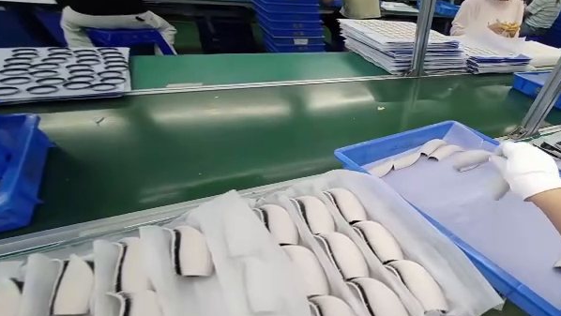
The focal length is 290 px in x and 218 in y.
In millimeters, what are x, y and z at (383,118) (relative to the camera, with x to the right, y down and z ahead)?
(476, -275, 1436)

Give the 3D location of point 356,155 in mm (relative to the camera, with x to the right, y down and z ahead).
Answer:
(145, -12, 609)

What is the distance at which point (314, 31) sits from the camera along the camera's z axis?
8.125ft

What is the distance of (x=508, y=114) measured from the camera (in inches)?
60.03

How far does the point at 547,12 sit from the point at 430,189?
149.33 inches

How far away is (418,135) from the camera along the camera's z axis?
0.670 metres

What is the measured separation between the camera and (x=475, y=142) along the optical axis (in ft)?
2.023

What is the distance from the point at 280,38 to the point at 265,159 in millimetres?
1379

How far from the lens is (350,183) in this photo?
52.2 cm

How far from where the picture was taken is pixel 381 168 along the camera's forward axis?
620 millimetres

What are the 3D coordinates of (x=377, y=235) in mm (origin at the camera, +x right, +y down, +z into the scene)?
(130, 151, 414)

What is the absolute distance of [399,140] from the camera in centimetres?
65.7

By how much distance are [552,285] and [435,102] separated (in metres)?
1.271

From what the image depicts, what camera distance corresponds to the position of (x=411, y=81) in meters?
1.176

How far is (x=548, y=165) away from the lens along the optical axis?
325 millimetres

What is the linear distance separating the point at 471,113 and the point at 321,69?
928mm
